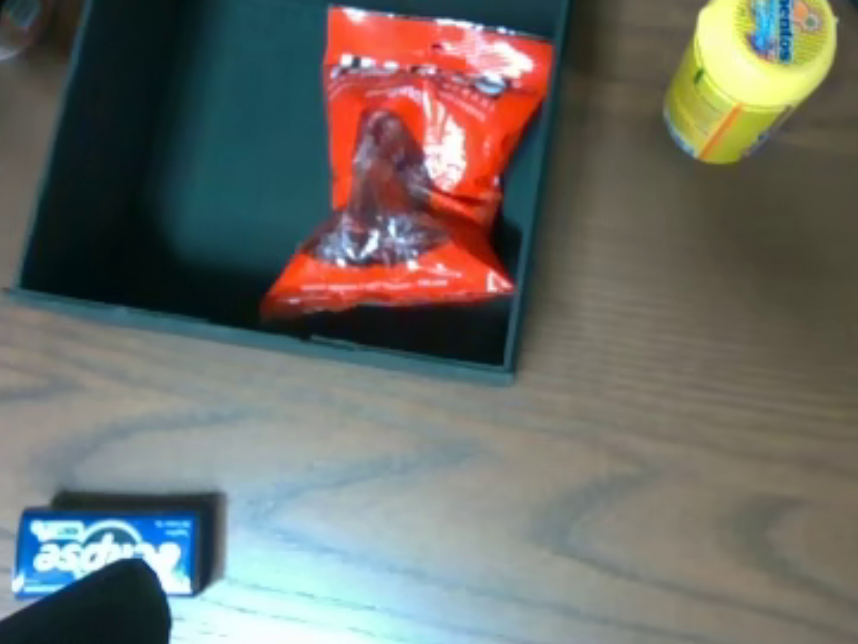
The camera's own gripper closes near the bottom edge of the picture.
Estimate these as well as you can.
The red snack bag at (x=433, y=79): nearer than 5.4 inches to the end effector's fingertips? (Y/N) N
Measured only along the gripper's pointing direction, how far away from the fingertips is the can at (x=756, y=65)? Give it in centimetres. Around 25.3 centimetres forward.
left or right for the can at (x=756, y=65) Right, as far as I can tell.
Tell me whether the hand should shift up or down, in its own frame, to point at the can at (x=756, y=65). The gripper should go up.
